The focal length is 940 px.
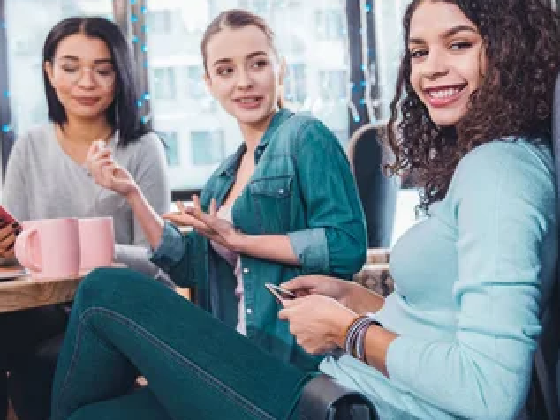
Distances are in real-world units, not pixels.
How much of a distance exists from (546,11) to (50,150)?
5.05 ft

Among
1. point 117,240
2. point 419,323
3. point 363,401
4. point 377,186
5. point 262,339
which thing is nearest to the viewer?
point 363,401

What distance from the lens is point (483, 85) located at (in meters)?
1.20

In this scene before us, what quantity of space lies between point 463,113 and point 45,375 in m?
1.23

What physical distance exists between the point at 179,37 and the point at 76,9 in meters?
0.70

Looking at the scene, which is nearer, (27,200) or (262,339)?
(262,339)

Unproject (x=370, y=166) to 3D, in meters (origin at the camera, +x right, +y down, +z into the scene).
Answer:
(0.35, -0.17, 3.61)

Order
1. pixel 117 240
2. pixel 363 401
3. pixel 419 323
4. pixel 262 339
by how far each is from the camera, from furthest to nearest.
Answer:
pixel 117 240 → pixel 262 339 → pixel 419 323 → pixel 363 401

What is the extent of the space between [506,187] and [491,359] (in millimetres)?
186

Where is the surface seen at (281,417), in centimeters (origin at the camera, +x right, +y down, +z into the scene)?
(0, 27, 122)

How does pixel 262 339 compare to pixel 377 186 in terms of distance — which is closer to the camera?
pixel 262 339

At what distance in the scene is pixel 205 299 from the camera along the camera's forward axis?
6.92 feet

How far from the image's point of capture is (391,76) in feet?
18.6

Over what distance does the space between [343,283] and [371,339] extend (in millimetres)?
413

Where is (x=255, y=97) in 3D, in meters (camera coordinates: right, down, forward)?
(-0.05, -0.25, 2.06)

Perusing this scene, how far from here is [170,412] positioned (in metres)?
1.30

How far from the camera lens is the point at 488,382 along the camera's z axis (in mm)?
968

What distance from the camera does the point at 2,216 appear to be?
1839 mm

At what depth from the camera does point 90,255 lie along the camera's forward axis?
1.78 m

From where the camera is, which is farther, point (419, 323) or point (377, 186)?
point (377, 186)

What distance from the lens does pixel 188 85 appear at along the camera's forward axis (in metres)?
5.98

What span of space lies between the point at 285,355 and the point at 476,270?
976 mm

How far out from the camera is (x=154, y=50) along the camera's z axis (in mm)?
5986
